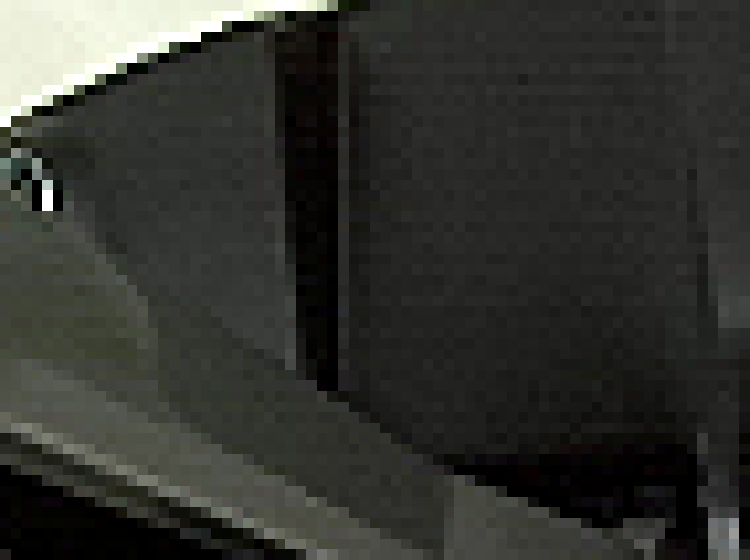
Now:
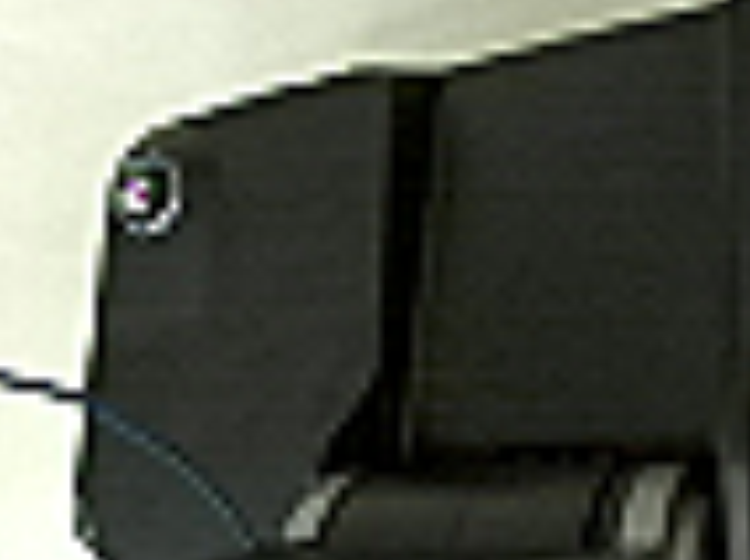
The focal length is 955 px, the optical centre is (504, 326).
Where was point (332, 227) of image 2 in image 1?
[227, 221]
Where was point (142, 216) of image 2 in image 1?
hidden
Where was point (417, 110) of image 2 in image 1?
[313, 62]
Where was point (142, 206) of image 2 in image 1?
hidden
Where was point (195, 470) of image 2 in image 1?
hidden
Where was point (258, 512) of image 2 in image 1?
out of view
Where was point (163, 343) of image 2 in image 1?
hidden
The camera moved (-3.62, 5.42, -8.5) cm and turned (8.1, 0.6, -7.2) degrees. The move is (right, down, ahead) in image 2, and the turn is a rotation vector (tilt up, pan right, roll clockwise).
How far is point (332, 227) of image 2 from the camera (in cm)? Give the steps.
Match in image 1: (227, 221)
Lens distortion: small
Corrected for the turn = (227, 221) rotated by (-8.1, -0.6, 7.2) degrees = (225, 322)
Parallax in x = 225 - 332 = -107 px
Pixels from centre = 225 - 504 = -279 px
Depth = (focal length * move right - pixels from centre * move ahead) / parallax = (955 * (-3.62) - (-279) * (-8.5)) / (-107) = (-3457.1 - 2371.5) / (-107) = -5828.6 / (-107) = 54.5 cm
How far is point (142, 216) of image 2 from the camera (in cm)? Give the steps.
Match in image 1: hidden, so can't triangulate
Estimated depth: about 60.0 cm
